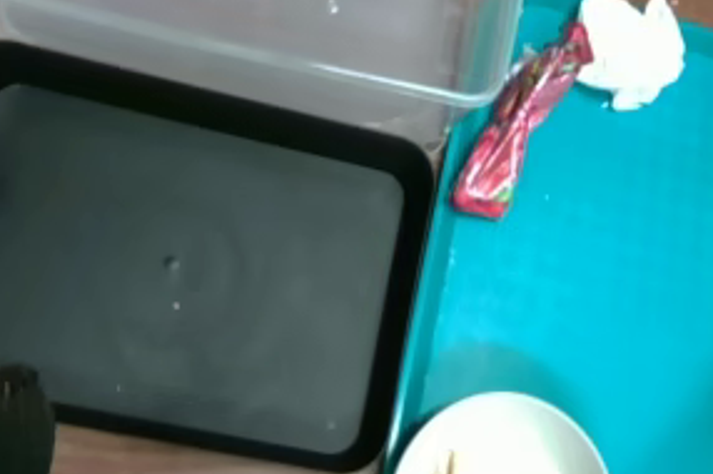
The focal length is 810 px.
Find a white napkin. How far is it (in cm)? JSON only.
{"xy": [634, 38], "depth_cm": 54.7}
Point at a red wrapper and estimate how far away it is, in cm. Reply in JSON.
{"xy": [492, 173], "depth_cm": 49.8}
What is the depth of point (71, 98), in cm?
47.3
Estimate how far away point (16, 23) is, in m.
0.42
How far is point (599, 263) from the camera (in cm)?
51.7
